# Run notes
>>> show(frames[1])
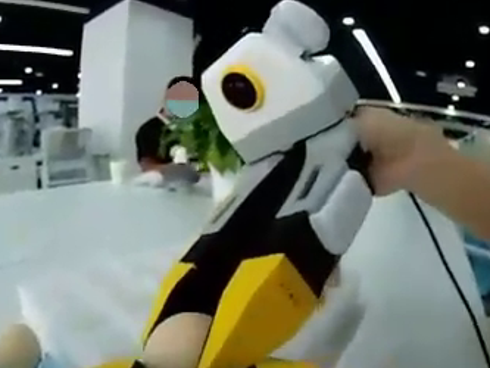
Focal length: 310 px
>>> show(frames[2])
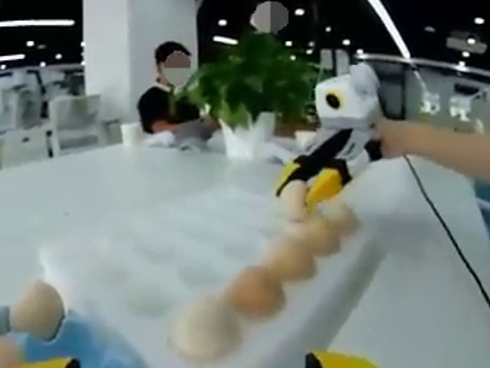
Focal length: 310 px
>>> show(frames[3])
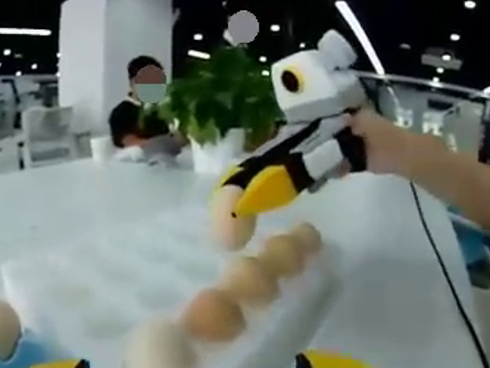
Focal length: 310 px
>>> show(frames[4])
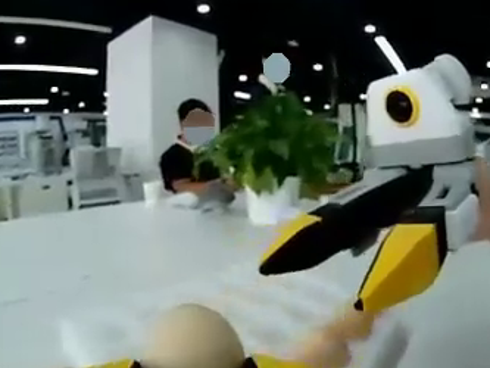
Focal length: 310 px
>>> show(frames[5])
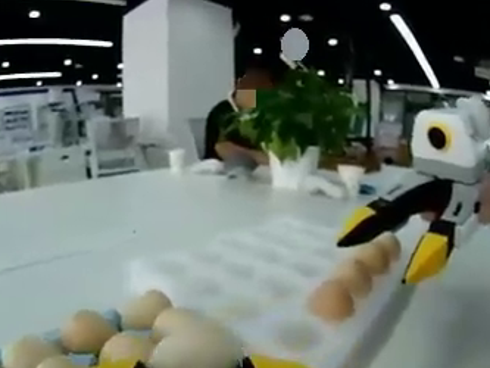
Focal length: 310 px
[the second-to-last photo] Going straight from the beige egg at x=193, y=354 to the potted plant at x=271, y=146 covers 643 mm.
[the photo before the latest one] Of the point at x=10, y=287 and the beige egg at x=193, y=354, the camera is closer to the beige egg at x=193, y=354.
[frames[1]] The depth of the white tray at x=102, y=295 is 248 mm.
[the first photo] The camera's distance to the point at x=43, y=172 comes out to 2349 mm.
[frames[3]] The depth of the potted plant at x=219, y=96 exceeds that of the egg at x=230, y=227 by 461 mm.
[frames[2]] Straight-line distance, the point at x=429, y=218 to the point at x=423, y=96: 5734 mm.
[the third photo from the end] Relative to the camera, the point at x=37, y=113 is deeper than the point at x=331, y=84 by 2125 mm.
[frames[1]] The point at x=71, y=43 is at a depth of 4331 mm.
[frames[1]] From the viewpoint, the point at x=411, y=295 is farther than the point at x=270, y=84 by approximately 209 mm.
